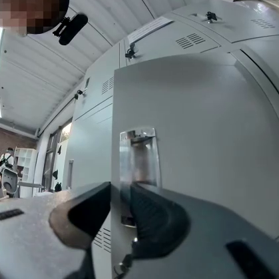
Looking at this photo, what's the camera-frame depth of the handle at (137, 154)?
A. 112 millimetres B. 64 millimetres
A. 112 millimetres
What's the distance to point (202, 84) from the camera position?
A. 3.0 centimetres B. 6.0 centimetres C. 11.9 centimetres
C. 11.9 centimetres
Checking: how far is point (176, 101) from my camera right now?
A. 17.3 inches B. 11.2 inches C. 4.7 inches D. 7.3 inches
C. 4.7 inches
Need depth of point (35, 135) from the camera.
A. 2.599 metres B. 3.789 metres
A. 2.599 metres
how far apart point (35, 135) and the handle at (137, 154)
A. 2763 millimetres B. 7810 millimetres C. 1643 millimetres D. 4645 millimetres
D. 4645 millimetres
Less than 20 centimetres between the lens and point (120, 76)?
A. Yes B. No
A. Yes
